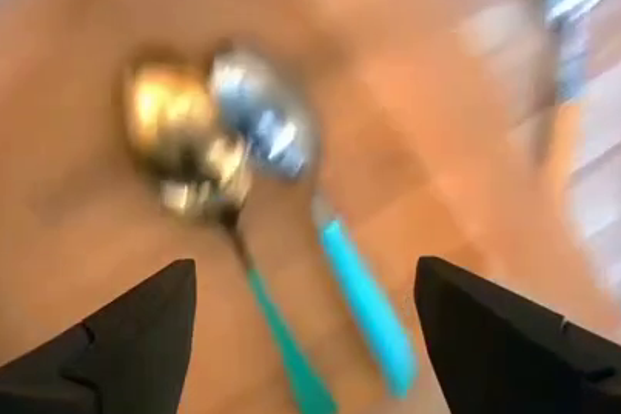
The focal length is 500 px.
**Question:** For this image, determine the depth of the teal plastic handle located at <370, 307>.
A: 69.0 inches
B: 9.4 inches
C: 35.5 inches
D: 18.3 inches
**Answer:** B

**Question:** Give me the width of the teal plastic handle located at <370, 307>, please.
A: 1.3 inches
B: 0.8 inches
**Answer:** B

